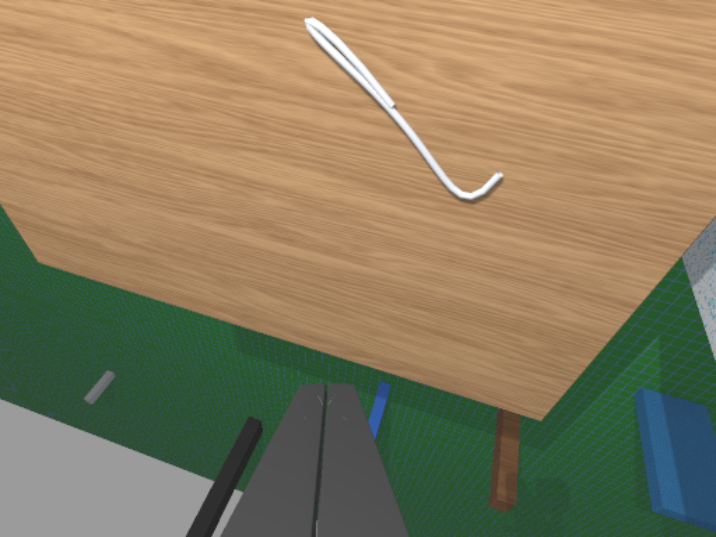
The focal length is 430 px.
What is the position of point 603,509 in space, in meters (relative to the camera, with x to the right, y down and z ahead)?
(1.272, 1.250, 2.227)

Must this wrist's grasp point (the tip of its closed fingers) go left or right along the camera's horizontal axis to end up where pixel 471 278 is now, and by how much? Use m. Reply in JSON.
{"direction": "right", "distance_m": 0.122}

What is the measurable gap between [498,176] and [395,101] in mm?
101

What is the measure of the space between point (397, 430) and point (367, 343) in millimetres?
1937

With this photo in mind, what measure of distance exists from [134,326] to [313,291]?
2.303 m

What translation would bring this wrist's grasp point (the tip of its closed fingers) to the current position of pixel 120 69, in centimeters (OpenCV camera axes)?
(-20.7, -21.2, 28.0)

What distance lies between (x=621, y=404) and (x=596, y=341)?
4.836 feet

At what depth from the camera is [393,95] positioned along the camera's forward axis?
330mm

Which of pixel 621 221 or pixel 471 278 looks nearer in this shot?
pixel 621 221

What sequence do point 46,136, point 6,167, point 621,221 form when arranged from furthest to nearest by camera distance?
point 6,167, point 46,136, point 621,221

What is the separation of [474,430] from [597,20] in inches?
82.17

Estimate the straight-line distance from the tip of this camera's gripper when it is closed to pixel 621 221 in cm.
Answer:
32.5

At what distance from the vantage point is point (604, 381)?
156.5 centimetres

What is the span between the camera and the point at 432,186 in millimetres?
373

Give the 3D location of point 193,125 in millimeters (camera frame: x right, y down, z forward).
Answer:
(-156, -136, 408)

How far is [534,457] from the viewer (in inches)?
82.08

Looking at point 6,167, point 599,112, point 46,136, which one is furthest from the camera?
point 6,167

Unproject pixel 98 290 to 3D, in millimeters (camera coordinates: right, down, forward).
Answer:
(-1382, 115, 2289)

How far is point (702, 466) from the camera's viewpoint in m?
1.338

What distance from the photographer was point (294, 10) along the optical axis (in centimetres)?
31.0

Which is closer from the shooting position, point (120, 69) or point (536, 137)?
point (536, 137)

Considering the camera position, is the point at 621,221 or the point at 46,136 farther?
the point at 46,136

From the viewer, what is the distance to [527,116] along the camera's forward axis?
0.310m

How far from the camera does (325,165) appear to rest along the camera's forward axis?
393 mm

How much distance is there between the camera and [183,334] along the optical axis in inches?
92.05

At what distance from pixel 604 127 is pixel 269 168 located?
0.283m
